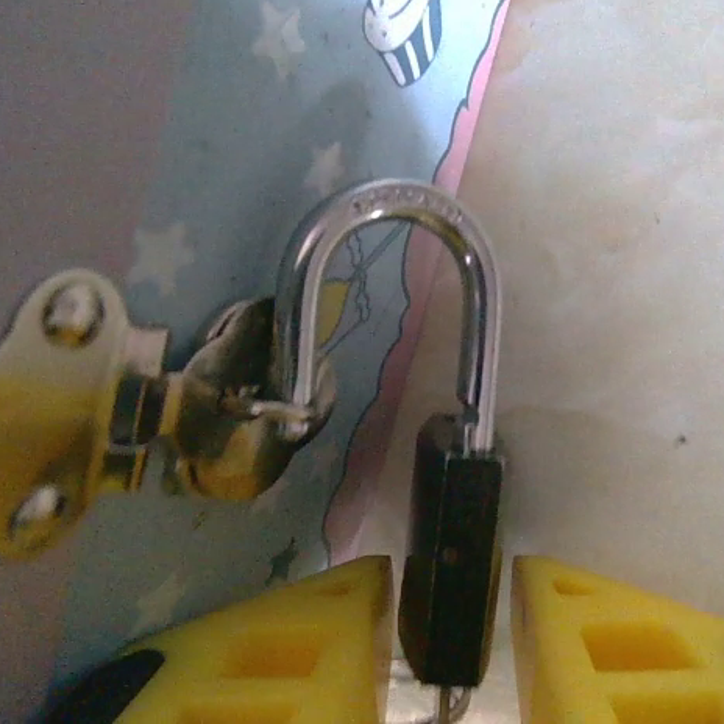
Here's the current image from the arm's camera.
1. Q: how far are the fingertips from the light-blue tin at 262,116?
70 millimetres from the fingertips.
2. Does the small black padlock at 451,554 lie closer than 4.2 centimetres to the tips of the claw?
yep
